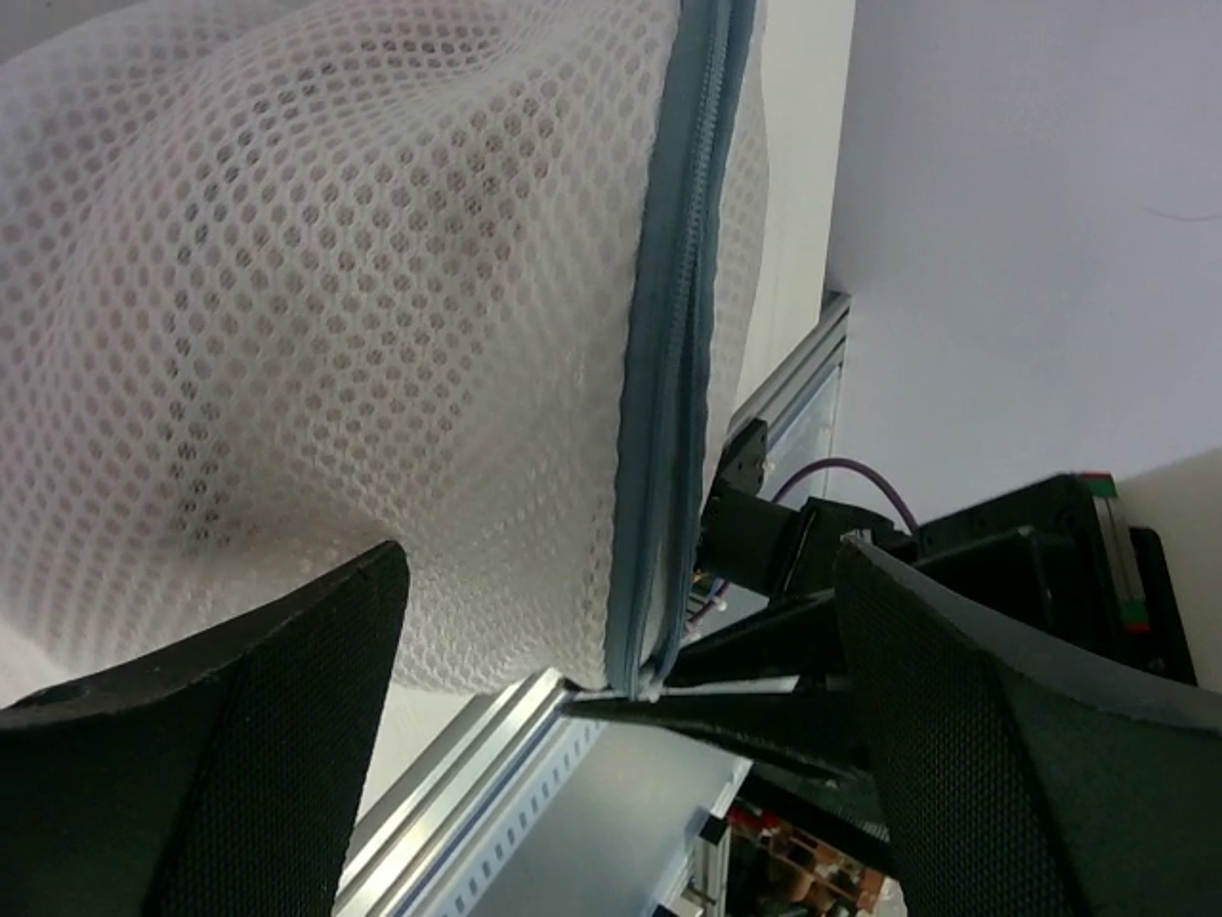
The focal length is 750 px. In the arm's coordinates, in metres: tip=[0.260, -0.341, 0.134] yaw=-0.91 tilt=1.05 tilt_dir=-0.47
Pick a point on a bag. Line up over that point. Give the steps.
Bag: at (621, 574)
Where the gripper would land: (233, 415)
Error right in the image ≈ -0.006 m, after correcting for the viewing angle (in raw pixels, the point is right of the landing spot)
Error up in the image ≈ 0.002 m
Image right, in the arm's axes = (cos(yaw), sin(yaw)) = (cos(-0.91), sin(-0.91)) = (0.614, -0.790)
Image up, in the arm's axes = (-sin(yaw), cos(yaw)) = (0.790, 0.614)
Move = error right * image right + error up * image up = -0.006 * (0.614, -0.790) + 0.002 * (0.790, 0.614) = (-0.002, 0.006) m
Target = tip + move = (0.260, -0.341) + (-0.002, 0.006) = (0.258, -0.335) m
Distance to move = sqrt((-0.002)^2 + 0.006^2) = 0.006 m
Lined up already (within 0.02 m)? 0.006 < 0.02, so yes
